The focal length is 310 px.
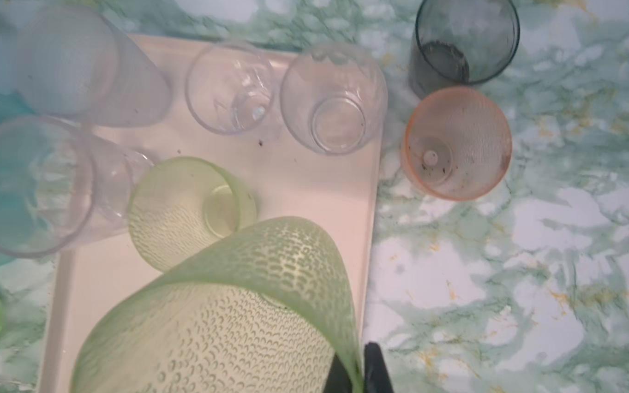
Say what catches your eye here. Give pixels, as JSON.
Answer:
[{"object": "pale green tumbler", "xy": [210, 371]}]

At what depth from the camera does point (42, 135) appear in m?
0.224

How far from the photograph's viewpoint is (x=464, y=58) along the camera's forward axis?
0.268 metres

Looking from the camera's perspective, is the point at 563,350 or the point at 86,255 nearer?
the point at 563,350

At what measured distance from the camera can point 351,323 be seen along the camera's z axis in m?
0.094

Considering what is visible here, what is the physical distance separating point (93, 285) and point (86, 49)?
19.1 centimetres

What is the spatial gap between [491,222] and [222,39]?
29.8 cm

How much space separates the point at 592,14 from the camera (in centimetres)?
26.2

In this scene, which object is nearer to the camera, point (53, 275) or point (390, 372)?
point (390, 372)

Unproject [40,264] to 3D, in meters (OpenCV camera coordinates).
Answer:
(-0.244, 0.056, 0.316)

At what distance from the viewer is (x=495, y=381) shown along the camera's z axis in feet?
0.875

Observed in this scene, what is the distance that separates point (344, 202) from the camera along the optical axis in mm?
282

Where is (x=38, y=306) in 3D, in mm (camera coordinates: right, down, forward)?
(-244, 91, 316)

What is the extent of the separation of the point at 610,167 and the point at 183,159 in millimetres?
363

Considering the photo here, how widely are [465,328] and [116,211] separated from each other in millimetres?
293

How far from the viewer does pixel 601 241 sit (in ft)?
0.846

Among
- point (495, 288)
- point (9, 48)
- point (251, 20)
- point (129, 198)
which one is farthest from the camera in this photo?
point (9, 48)

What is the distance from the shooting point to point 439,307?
0.898 feet
